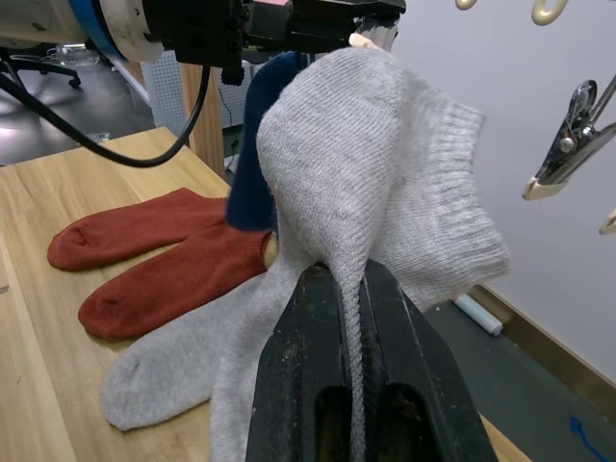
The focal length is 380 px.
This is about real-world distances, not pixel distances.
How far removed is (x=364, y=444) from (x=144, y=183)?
1.551 ft

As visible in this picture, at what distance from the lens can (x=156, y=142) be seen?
0.552m

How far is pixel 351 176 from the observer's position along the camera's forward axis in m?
0.092

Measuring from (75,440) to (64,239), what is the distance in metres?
0.206

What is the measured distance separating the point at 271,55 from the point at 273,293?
0.468 ft

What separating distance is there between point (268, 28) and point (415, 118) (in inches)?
4.50

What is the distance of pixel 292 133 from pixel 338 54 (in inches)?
1.18

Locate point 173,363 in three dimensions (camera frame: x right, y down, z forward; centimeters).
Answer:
(-10.7, 10.9, 29.9)

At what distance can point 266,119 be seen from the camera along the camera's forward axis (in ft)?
0.324

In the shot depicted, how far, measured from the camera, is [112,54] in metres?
0.187

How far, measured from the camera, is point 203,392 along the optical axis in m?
0.284

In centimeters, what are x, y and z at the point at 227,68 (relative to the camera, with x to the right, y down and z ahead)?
(-4.2, -8.3, 19.7)

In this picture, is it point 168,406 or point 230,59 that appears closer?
point 230,59

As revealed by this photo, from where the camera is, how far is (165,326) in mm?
324

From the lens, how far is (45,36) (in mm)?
174

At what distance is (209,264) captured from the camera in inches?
14.95

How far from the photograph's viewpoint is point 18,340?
1.000 feet

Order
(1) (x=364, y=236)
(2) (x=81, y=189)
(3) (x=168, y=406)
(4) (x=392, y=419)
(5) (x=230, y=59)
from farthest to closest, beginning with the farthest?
(2) (x=81, y=189) > (3) (x=168, y=406) > (5) (x=230, y=59) > (1) (x=364, y=236) > (4) (x=392, y=419)

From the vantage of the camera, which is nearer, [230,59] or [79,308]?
[230,59]

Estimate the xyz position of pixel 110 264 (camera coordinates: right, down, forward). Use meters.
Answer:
(-0.202, 0.038, 0.381)

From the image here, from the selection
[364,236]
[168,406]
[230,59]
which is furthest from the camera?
[168,406]

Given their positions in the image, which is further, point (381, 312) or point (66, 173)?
point (66, 173)

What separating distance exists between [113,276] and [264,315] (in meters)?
0.305
